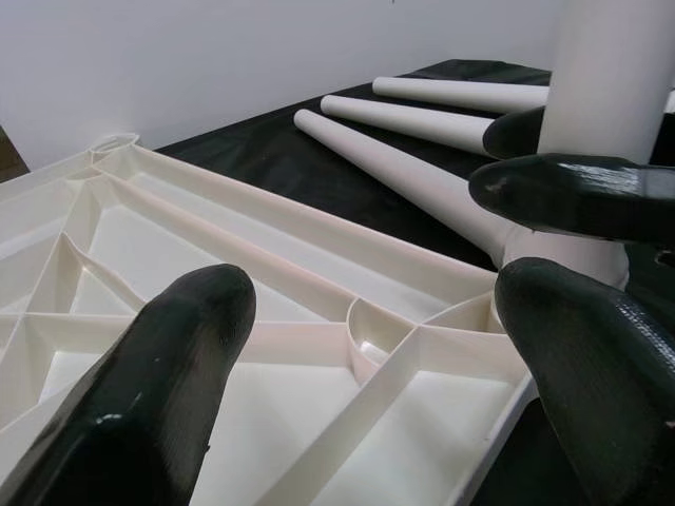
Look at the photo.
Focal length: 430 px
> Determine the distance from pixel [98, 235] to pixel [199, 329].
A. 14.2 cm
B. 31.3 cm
B
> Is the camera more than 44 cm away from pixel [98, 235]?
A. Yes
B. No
B
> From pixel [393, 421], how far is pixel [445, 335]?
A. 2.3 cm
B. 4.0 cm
B
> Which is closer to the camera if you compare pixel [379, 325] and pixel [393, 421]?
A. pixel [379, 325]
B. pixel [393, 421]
B
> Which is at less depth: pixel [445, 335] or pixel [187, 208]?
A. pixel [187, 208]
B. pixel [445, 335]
B
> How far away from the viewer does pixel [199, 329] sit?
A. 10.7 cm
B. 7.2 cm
B
